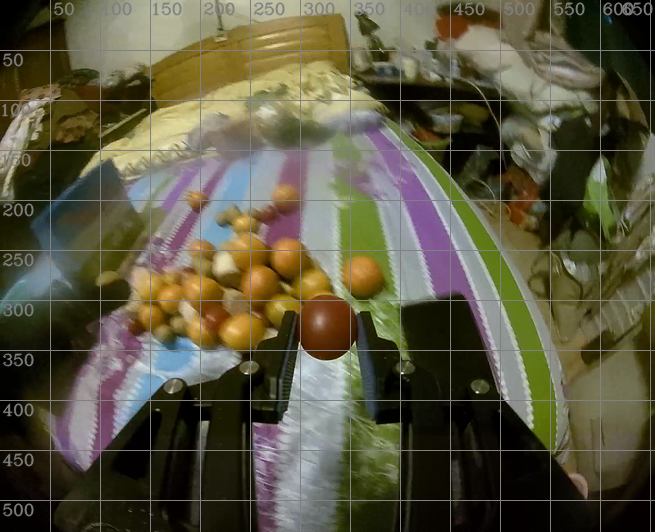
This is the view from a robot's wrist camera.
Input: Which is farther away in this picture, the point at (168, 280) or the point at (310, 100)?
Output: point at (310, 100)
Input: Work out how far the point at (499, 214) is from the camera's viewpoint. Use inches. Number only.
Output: 42.2
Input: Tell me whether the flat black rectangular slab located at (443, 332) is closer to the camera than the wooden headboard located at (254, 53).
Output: Yes.
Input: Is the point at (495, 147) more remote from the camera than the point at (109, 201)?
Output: Yes.
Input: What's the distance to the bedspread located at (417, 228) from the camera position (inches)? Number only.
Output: 12.6
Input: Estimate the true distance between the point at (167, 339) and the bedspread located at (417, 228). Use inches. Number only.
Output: 13.6
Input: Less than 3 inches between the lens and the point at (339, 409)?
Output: No.
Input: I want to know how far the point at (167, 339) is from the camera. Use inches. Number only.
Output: 9.6
